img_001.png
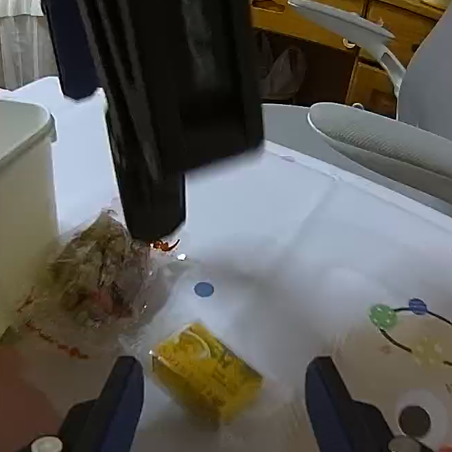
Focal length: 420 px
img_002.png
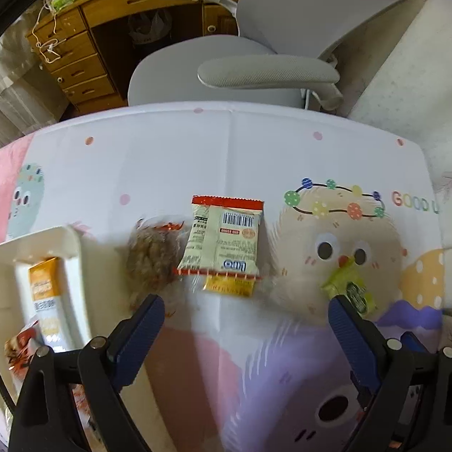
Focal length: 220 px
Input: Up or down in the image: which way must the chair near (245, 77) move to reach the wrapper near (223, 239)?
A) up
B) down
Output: B)
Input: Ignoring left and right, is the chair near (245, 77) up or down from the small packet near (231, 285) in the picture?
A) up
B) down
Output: A)
